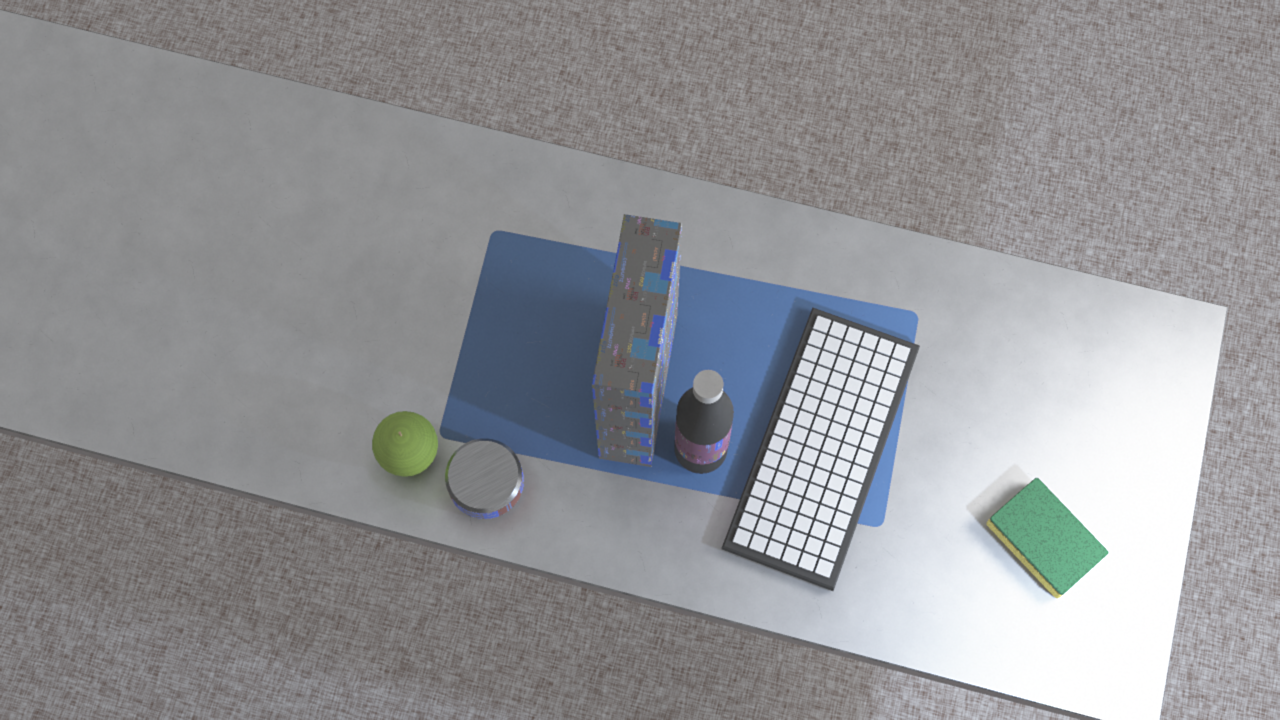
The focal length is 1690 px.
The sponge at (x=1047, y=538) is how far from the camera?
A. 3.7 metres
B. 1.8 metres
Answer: B
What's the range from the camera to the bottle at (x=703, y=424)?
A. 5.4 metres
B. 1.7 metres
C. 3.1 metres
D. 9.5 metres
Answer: B
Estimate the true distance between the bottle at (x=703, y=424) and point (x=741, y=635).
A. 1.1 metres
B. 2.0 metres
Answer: A
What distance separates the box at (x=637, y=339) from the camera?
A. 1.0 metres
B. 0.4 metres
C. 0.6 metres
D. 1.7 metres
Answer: D
